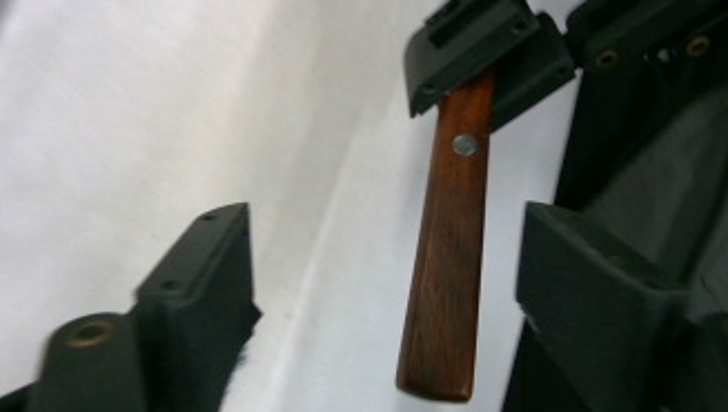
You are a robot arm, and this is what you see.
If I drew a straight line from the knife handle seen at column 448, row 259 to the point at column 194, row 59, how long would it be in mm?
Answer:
133 mm
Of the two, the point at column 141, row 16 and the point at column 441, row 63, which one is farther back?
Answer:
the point at column 141, row 16
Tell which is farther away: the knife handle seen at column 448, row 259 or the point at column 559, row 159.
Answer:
the point at column 559, row 159
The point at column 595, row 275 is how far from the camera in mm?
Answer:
80 mm
